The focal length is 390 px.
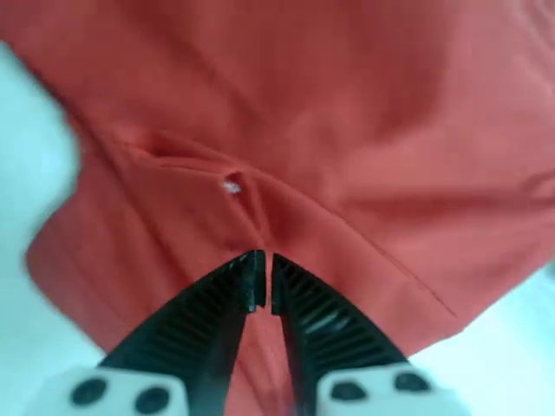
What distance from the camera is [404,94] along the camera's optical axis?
0.139 m

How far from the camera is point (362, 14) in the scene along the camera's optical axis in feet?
0.442

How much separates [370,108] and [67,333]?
5.52 inches

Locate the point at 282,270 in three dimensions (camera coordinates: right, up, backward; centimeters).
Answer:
(-0.1, -1.9, -11.8)

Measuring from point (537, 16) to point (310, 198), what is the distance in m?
0.103

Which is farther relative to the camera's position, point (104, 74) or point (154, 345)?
point (104, 74)

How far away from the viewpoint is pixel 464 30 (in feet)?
0.447

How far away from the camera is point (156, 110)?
13.6cm

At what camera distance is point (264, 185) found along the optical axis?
142 millimetres

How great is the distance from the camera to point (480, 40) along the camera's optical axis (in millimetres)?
138

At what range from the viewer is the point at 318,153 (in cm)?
14.1

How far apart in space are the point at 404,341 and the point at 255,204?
0.083 meters

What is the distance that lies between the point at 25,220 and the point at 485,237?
0.171 metres

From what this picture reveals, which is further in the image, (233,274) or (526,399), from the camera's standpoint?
(526,399)

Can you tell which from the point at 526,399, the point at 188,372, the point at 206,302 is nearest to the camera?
the point at 188,372

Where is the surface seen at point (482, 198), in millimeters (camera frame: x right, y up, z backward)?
(75, 4, -151)

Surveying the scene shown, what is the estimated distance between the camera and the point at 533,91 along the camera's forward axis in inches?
5.68
